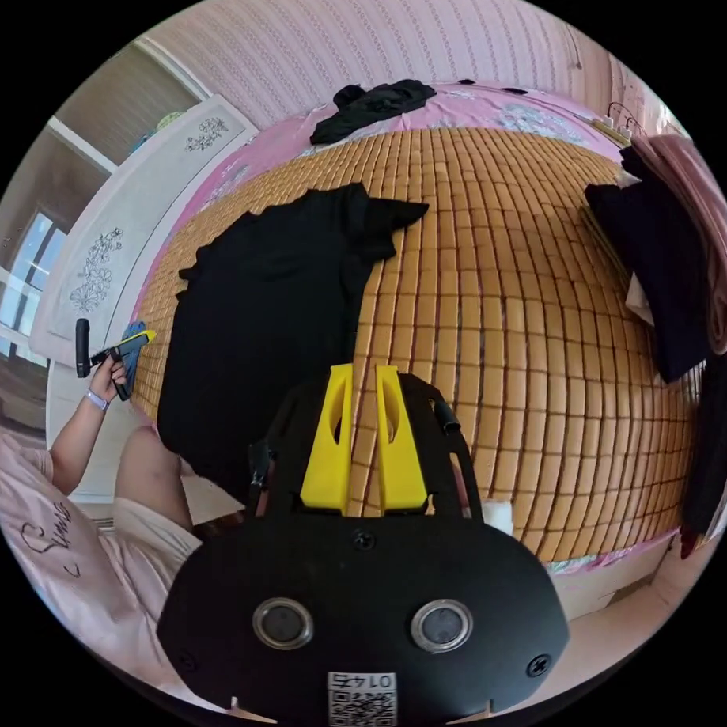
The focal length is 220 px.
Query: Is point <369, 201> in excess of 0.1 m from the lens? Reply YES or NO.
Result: YES
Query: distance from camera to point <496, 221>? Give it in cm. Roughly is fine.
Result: 21 cm from the camera.
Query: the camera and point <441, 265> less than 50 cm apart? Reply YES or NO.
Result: YES
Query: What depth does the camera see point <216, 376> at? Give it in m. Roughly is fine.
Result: Roughly 0.28 m.
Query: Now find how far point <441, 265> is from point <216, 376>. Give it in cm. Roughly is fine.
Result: My estimate is 33 cm.
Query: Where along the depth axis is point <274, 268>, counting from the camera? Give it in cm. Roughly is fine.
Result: Roughly 30 cm from the viewpoint.
